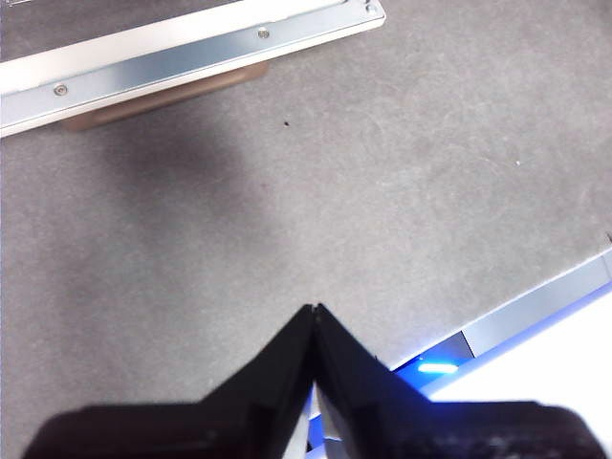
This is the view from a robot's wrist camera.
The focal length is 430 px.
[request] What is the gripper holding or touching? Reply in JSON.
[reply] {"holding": null, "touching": null}
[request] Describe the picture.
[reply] A dark, blurry gripper is in front of a flat grey surface with a screwed metal strip at the top left and a bright white and blue area at the lower right.
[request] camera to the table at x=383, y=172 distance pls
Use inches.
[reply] ~12.7 inches
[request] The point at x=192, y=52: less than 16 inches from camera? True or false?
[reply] true
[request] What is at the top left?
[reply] It is a long, straight silver metal strip with screws in it.
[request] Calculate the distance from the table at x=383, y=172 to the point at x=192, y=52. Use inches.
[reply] ~6.0 inches
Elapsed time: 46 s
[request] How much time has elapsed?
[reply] 46 seconds
